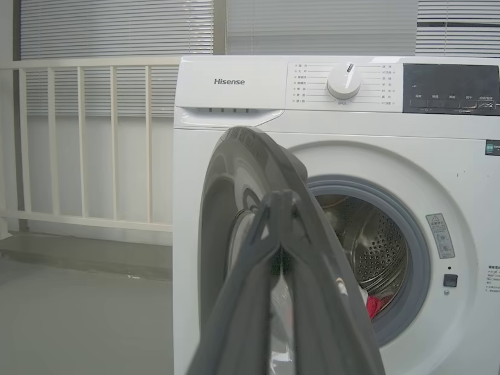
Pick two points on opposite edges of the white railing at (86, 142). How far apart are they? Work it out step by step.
Actual span ≈ 81.3 cm
Edges: (83, 58), (89, 225)
Span in the image = √((89 − 83)² + (225 − 58)²) = 167 px
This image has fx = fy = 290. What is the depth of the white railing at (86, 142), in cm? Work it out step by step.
Depth = focal length × actual span ÷ span in the image = 290 × 81.3 ÷ 167 = 141.2 cm
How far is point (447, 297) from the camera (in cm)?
50.7
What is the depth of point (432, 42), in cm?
121.0
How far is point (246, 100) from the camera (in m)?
0.506
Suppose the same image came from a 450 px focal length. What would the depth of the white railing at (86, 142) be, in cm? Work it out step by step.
Depth = focal length × actual span ÷ span in the image = 450 × 81.3 ÷ 167 = 219.1 cm
